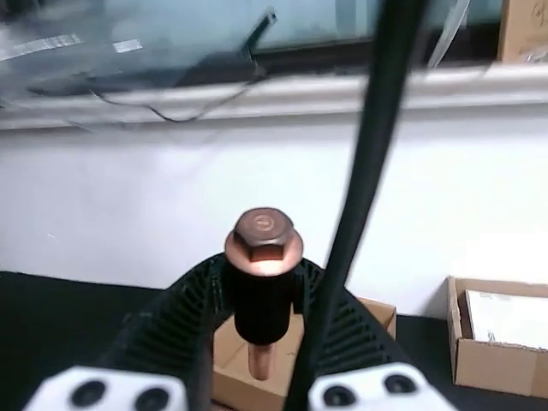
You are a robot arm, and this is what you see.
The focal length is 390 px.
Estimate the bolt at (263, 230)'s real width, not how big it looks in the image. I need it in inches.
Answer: 0.7
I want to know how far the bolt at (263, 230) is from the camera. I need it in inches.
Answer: 4.5
